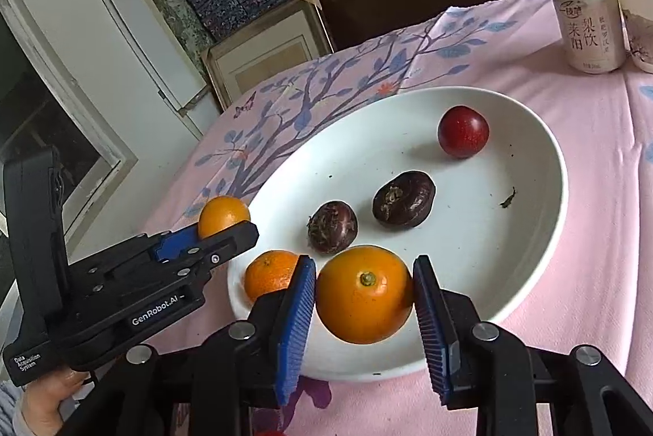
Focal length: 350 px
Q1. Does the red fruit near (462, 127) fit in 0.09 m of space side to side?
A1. Yes

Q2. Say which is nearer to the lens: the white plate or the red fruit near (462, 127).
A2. The white plate

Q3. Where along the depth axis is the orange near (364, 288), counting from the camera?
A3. Roughly 0.11 m

